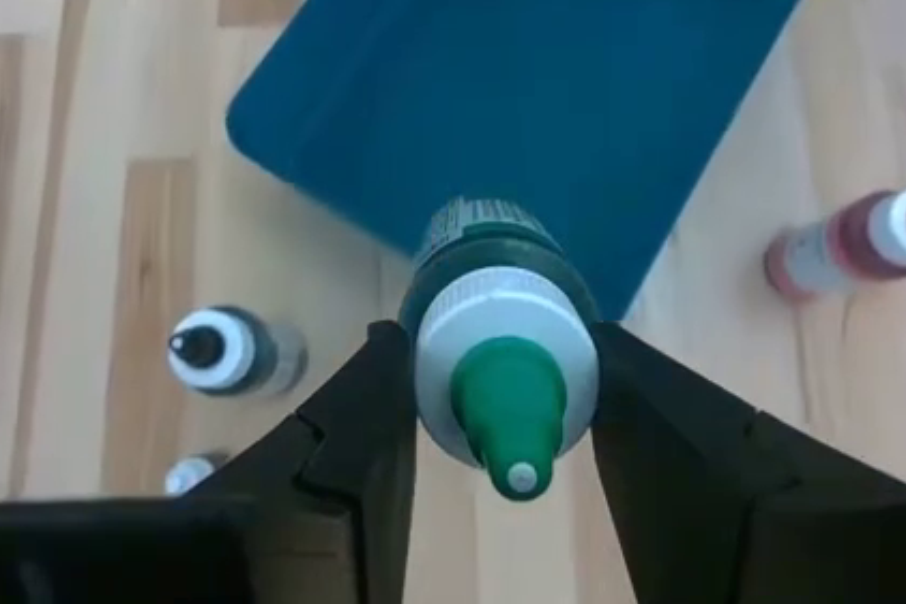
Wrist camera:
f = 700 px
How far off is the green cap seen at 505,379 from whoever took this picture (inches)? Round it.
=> 4
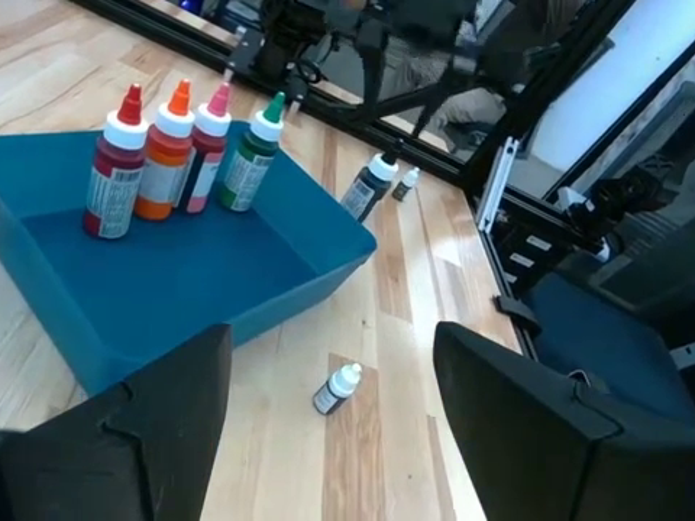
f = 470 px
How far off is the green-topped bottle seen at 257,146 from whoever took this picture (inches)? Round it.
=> 16
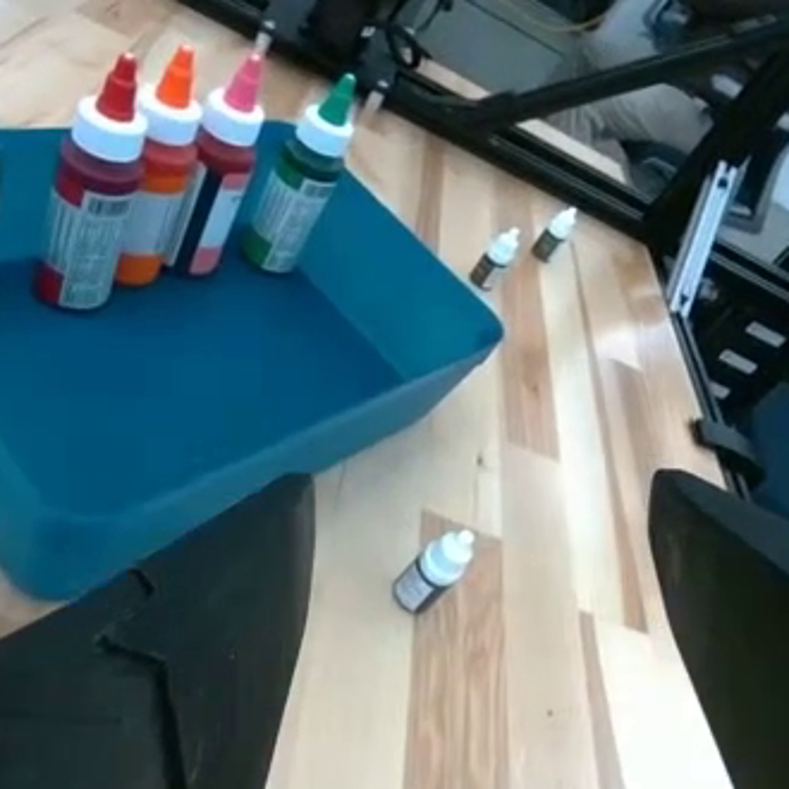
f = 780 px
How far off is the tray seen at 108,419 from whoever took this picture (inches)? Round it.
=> 13
